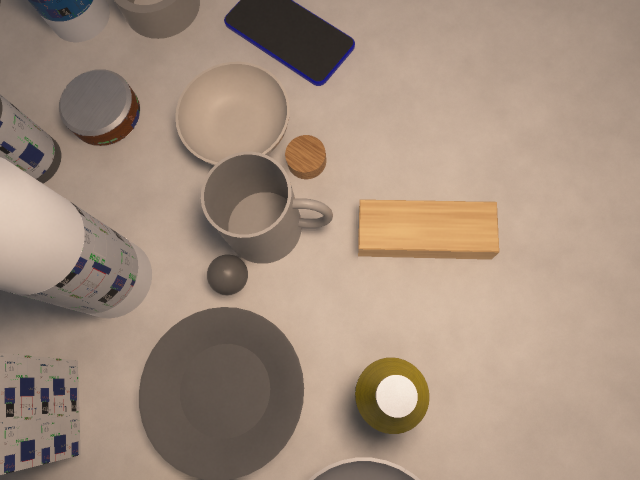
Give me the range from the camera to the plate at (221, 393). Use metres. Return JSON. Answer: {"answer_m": 0.549}
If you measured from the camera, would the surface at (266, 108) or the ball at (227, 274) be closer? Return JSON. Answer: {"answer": "ball at (227, 274)"}
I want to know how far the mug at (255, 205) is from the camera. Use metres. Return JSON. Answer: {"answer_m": 0.601}
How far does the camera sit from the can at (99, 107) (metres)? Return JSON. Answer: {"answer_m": 0.610}
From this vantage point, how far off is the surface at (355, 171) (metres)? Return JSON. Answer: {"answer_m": 0.609}
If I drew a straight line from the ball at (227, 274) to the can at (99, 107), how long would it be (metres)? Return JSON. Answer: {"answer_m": 0.252}
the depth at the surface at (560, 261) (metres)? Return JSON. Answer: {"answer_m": 0.569}
